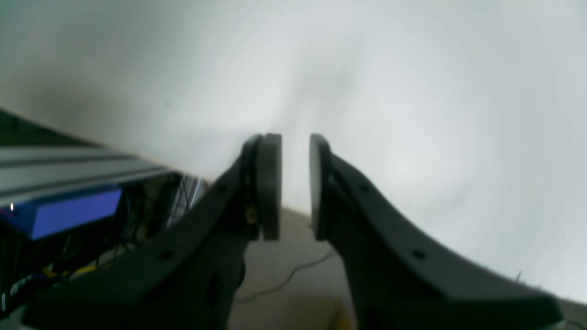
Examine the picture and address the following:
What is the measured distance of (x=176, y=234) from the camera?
64 millimetres

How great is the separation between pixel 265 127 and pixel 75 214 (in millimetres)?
287

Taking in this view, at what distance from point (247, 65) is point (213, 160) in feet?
0.215

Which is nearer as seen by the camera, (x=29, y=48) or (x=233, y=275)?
(x=233, y=275)

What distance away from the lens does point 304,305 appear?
0.938 metres

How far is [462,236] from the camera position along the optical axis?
18.6cm

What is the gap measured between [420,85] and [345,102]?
0.054 meters

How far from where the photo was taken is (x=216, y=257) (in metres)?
0.070

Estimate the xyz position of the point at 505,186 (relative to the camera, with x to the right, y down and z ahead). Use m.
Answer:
(0.155, 0.016, 0.183)

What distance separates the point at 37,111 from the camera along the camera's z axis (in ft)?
0.500

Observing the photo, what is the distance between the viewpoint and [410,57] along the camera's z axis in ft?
0.559

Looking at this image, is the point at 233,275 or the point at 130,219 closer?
the point at 233,275

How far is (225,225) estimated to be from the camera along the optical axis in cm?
7.5

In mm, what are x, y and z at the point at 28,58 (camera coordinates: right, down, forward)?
(-162, -65, 150)

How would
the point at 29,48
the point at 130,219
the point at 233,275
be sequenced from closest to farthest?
the point at 233,275 < the point at 29,48 < the point at 130,219

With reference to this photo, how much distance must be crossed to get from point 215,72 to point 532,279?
28.5 cm

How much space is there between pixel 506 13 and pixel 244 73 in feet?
0.621

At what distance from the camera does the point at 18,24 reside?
14.7 cm

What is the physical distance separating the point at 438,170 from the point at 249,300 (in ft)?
3.064

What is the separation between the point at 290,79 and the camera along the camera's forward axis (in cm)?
16.5

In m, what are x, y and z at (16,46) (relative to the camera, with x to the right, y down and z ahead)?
(-0.168, -0.072, 0.148)

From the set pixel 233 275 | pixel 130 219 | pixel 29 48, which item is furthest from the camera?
pixel 130 219

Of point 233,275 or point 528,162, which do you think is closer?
point 233,275
